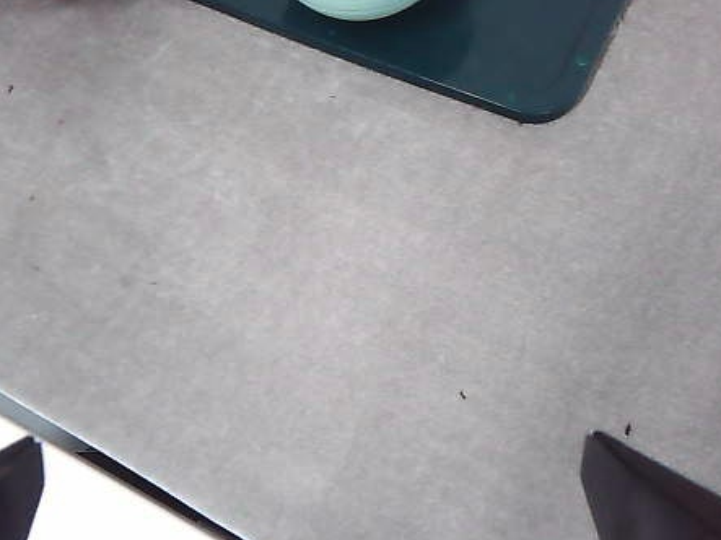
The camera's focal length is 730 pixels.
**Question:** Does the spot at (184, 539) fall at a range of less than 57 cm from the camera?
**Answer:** yes

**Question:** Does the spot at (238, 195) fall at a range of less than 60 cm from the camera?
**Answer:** yes

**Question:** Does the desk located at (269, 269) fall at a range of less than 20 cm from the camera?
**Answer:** no

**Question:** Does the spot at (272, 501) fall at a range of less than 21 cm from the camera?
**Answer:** no

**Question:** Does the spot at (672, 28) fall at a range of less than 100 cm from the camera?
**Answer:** yes

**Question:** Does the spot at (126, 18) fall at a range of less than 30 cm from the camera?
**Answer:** no

